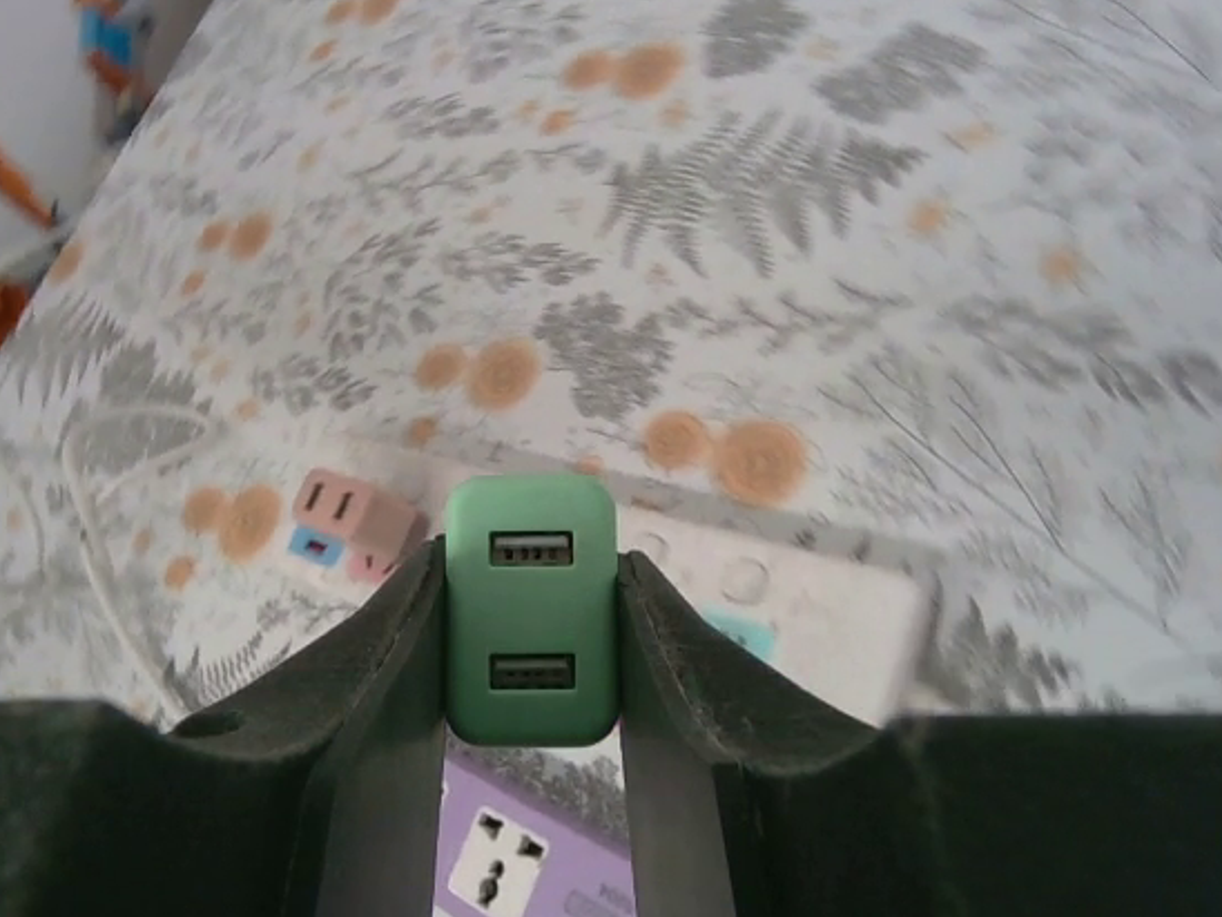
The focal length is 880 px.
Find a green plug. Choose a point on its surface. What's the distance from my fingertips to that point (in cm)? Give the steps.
Where the fingertips would meet: pixel (536, 567), depth ≈ 14.9 cm
Green plug: pixel (531, 641), depth ≈ 12.7 cm
Forward = object depth - fingertip depth = 12.7 - 14.9 = -2.2 cm
Right of the fingertips ≈ 0.0 cm
Down from the fingertips ≈ 0.8 cm
Total distance = √(forward² + right² + down²) = √((-2.2)² + 0.0² + 0.8²) = 2.3 cm
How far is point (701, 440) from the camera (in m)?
0.39
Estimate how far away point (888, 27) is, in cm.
42.8
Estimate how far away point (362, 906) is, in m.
0.07
